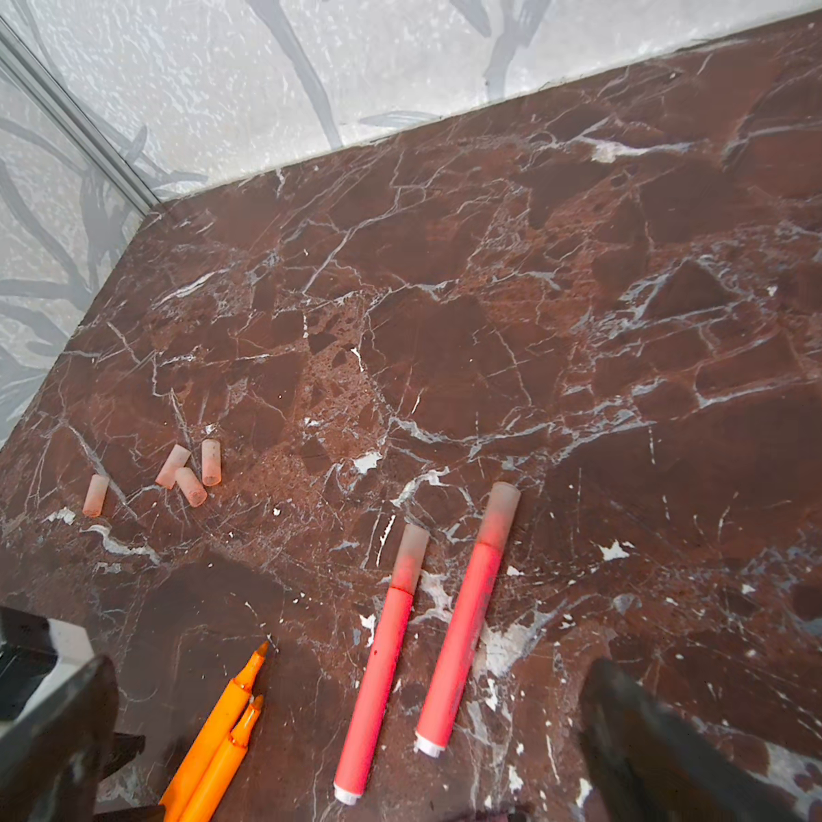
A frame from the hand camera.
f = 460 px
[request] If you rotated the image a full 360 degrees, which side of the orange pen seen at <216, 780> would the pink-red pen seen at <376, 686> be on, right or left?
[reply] right
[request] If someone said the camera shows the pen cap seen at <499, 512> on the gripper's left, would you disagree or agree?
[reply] disagree
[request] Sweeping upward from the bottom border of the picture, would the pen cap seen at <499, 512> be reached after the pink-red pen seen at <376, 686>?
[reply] yes
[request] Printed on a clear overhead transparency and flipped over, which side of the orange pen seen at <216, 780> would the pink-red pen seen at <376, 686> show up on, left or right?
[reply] left
